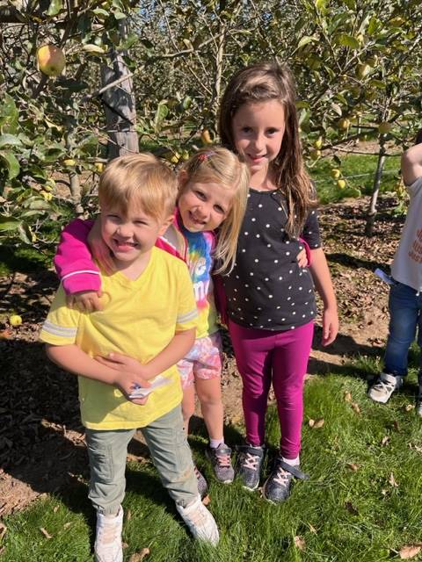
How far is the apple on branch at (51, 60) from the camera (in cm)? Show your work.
Edges: (51, 44), (51, 76)
Physical size: about 11.7 cm
Size in the image = 76 - 44 = 32 px
Focal length: about 480 px
Distance = focal length * physical size / size in the image = 480 * 11.7 / 32 = 175.5 cm
